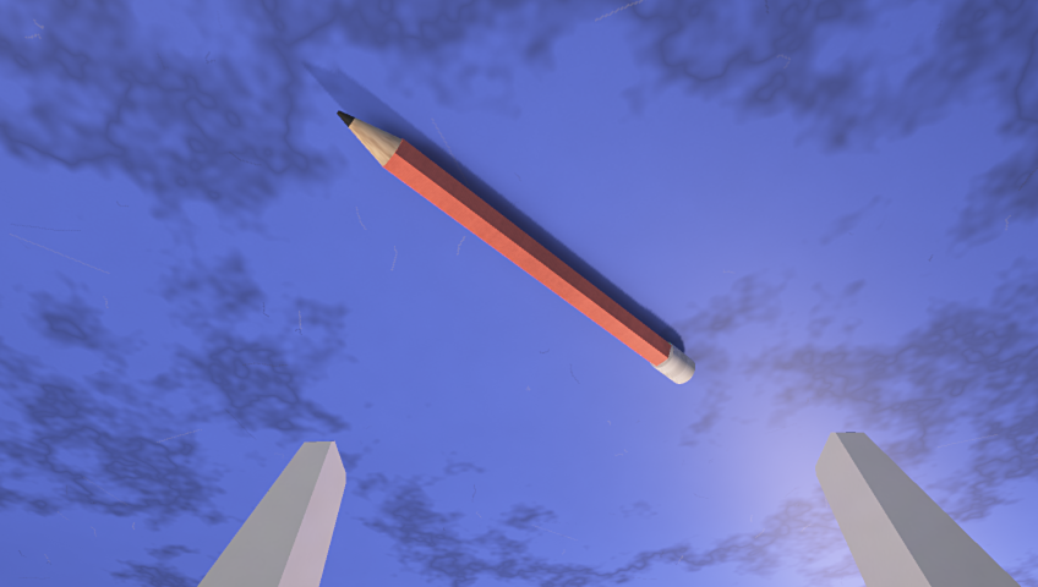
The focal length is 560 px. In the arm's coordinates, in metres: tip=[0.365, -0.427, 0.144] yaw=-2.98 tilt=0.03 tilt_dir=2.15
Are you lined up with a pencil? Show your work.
Pencil: pixel (518, 247)
Where the gripper would land: (558, 263)
Error right in the image ~ -0.013 m
Error up in the image ~ 0.009 m
Image right, in the arm's axes = (cos(yaw), sin(yaw)) = (cos(-2.98), sin(-2.98)) = (-0.987, -0.161)
Image up, in the arm's axes = (-sin(yaw), cos(yaw)) = (0.161, -0.987)
Move = error right * image right + error up * image up = -0.013 * (-0.987, -0.161) + 0.009 * (0.161, -0.987) = (0.014, -0.007) m
Target = tip + move = (0.365, -0.427) + (0.014, -0.007) = (0.379, -0.434) m
Length of the move = sqrt(0.014**2 + (-0.007)**2) = 0.016 m
Lined up (within 0.02 m)? 0.016 < 0.02, so yes
